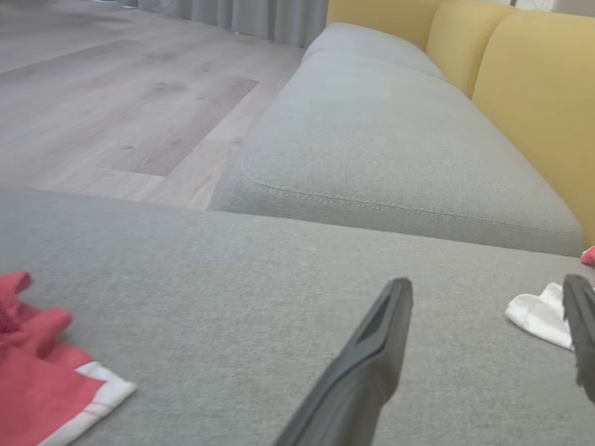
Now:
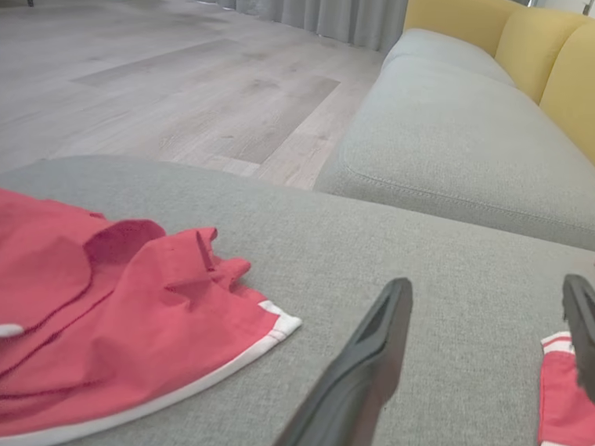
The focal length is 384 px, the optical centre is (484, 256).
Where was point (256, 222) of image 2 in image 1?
[99, 256]
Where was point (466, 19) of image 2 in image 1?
[392, 12]
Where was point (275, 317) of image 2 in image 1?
[98, 384]
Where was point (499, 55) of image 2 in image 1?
[429, 48]
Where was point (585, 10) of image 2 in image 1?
[512, 1]
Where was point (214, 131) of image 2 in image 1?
[109, 143]
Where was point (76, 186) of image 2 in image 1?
out of view
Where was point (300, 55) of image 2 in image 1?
[212, 54]
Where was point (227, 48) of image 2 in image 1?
[126, 50]
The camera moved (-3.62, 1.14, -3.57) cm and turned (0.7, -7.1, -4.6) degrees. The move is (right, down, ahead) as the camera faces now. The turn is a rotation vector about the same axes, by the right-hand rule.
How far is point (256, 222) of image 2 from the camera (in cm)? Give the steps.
In image 1: (99, 256)
Lens distortion: too large to triangulate
Depth by eye ≈ 30.4 cm
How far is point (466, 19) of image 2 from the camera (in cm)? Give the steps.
In image 1: (392, 12)
Lens distortion: small
Without the rotation = (392, 12) rotated by (-0.7, 7.1, 4.6) degrees = (461, 18)
Parallax in x = 461 - 466 = -5 px, too small to triangulate
Depth by eye ≈ 241.7 cm
